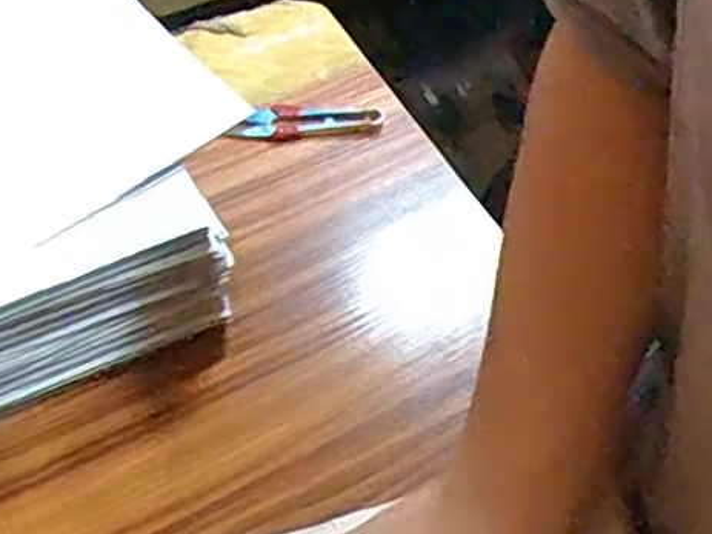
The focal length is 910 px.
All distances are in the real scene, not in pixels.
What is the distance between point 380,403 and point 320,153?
6.94 inches

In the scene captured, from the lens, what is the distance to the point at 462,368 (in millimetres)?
497

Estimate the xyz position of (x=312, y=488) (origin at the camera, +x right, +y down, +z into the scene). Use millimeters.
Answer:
(-21, 108, 462)

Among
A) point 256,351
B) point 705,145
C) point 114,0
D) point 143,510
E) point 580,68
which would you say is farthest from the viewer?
point 114,0

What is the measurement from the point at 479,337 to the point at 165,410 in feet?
0.56

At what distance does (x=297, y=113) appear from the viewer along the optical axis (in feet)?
1.95

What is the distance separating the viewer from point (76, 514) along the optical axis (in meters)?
0.45

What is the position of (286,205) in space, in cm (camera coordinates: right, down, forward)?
(-4.3, -3.8, 56.1)

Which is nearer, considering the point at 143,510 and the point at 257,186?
the point at 143,510

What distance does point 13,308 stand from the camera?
16.74 inches

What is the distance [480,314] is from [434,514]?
147mm

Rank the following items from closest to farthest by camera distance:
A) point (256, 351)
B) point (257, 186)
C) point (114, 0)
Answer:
point (256, 351)
point (257, 186)
point (114, 0)

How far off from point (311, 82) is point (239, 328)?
7.65 inches

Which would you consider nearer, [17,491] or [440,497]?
[440,497]

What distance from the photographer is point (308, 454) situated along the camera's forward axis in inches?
18.57

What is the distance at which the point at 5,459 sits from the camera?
1.535 ft

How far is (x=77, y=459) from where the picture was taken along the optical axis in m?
0.47

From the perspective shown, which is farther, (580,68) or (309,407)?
(309,407)

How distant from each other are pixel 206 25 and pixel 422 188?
205mm

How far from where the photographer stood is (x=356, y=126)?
588 mm

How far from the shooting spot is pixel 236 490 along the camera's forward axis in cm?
46.1

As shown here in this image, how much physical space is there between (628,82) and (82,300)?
0.27m

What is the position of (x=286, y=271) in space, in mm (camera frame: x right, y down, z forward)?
(-40, 2, 532)
